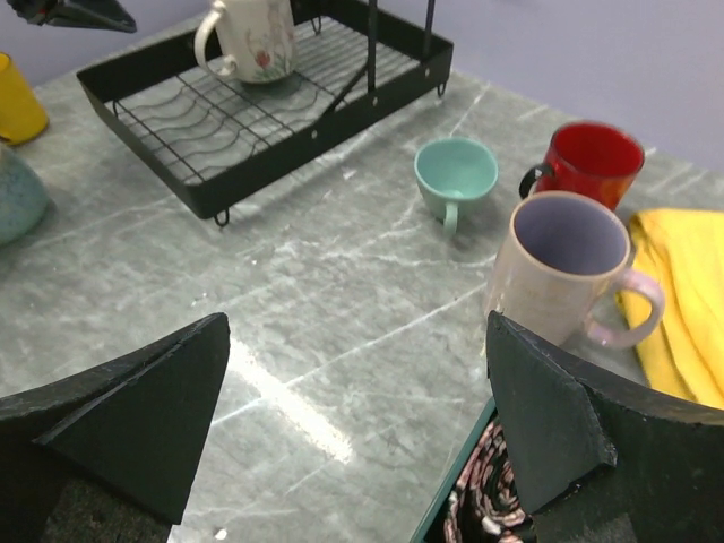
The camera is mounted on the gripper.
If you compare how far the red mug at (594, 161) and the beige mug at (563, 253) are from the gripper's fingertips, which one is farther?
The red mug.

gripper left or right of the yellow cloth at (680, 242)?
Left.

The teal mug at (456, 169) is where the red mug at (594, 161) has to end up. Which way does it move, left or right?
Left.

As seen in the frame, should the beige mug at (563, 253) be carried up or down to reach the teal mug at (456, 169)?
Up.

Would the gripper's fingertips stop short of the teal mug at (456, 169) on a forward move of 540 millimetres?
No.

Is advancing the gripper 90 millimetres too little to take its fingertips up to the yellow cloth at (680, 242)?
Yes.

